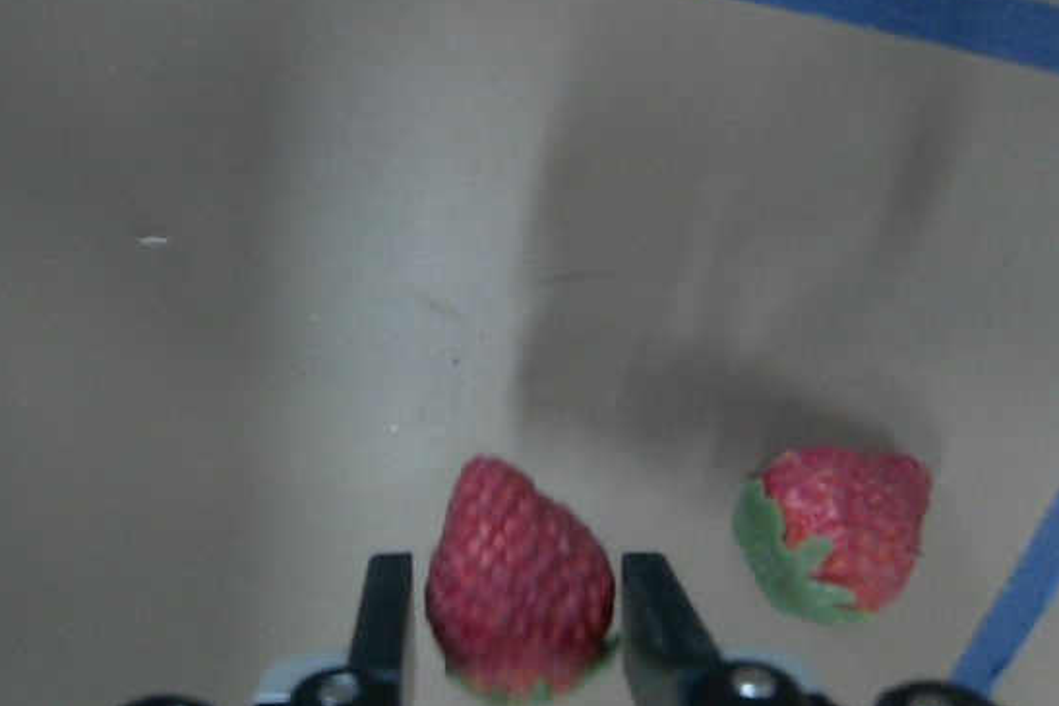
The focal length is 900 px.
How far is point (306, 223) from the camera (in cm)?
17.4
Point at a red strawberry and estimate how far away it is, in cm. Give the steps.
Pixel: (519, 577)
Endpoints: (490, 695), (551, 500)
Span in pixels = √((551 - 490)² + (695 - 500)²) = 204 px
Actual span ≈ 3.1 cm
Depth = focal length · actual span / span in pixels = 900 · 3.1 / 204 = 13.7 cm
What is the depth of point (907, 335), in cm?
16.4
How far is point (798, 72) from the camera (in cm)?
15.0
